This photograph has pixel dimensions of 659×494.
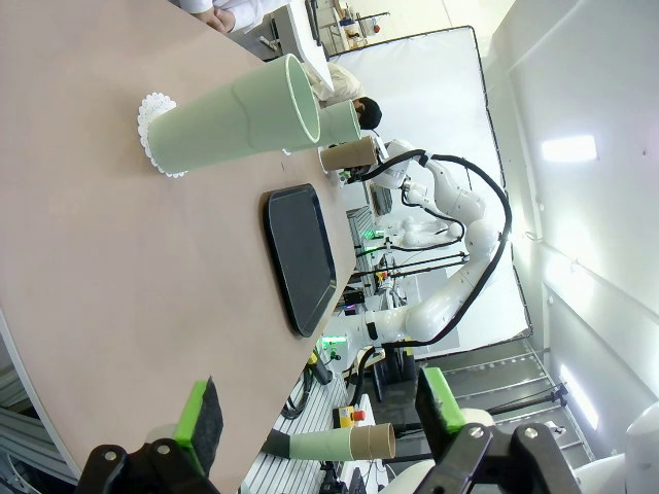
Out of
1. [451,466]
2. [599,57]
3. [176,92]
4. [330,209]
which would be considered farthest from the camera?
[599,57]

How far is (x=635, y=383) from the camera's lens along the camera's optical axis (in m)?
2.254

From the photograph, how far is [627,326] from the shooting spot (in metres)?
2.377

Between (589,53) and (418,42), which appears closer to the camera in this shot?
(589,53)

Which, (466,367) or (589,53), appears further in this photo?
(466,367)

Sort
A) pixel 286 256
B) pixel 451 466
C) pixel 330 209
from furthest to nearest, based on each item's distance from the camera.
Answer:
pixel 330 209
pixel 286 256
pixel 451 466

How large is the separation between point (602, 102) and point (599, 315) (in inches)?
75.79

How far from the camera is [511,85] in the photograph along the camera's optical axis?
358.5 centimetres

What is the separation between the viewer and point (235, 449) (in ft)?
1.217

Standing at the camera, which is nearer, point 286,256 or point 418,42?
point 286,256

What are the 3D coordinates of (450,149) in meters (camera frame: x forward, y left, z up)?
(3.342, -1.220, 1.006)

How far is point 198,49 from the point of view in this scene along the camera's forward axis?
1.517ft

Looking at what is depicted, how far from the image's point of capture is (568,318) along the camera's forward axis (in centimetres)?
342.9

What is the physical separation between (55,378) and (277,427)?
70.8 cm

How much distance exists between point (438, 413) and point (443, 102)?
12.067 ft

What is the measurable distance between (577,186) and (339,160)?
9.411ft

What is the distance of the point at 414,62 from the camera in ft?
10.588

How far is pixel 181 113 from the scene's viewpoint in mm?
318

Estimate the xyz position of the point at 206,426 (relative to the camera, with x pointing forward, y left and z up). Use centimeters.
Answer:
(11.2, 3.9, -5.7)

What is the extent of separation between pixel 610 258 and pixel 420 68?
248.4 centimetres

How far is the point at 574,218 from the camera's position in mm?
3035

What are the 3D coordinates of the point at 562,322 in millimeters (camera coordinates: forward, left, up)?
(3578, -2708, -765)

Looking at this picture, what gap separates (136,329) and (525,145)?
4.369m
